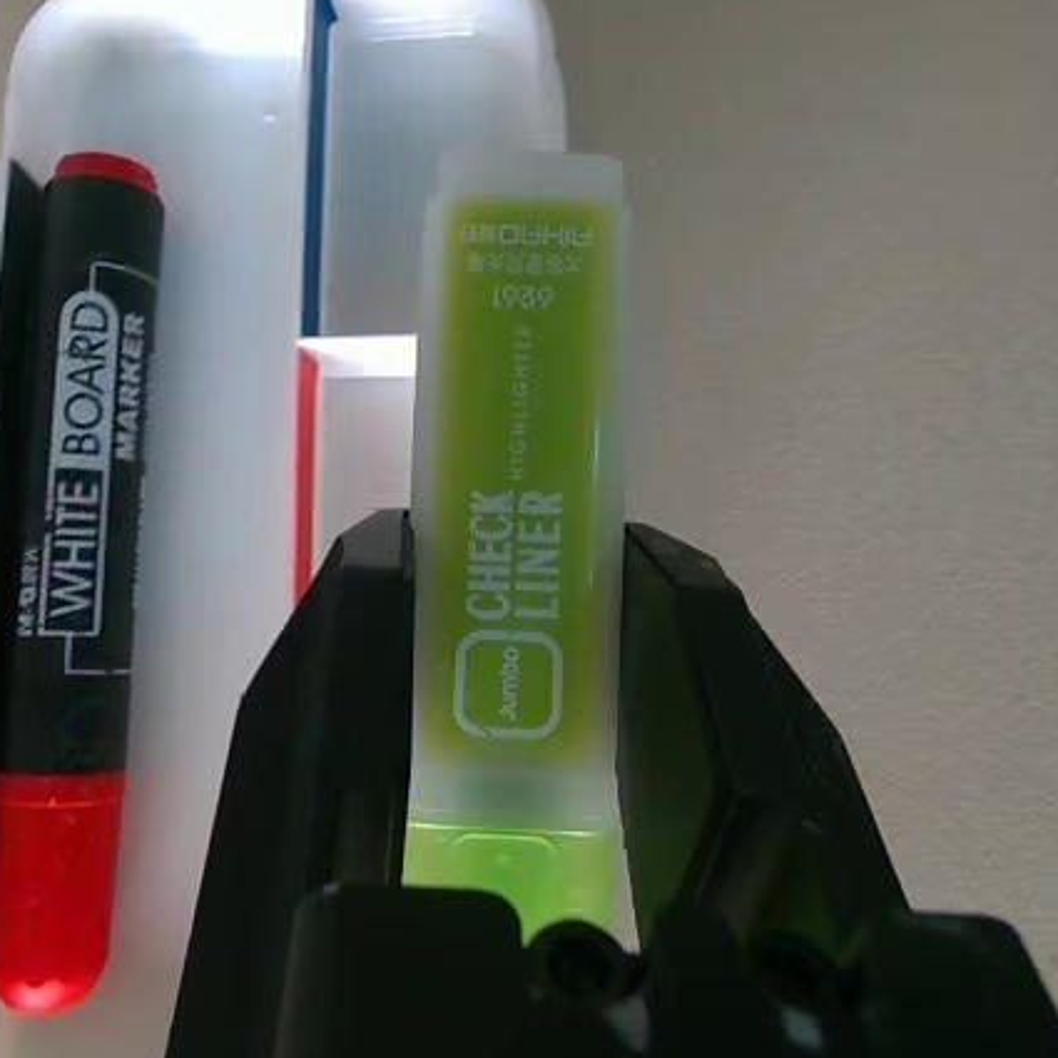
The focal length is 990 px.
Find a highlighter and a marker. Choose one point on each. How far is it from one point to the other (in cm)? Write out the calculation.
Highlighter: pixel (524, 509), depth ~ 10.6 cm
Marker: pixel (75, 613), depth ~ 14.0 cm
Gap across the image ~ 6.3 cm
Depth gap = 14.0 - 10.6 = 3.4 cm
Straight-line distance = sqrt(gap across the image**2 + depth gap**2) = sqrt(6.3**2 + 3.4**2) = 7.2 cm
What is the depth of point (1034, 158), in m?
0.15
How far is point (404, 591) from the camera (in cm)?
9.6
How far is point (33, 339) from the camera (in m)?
0.15
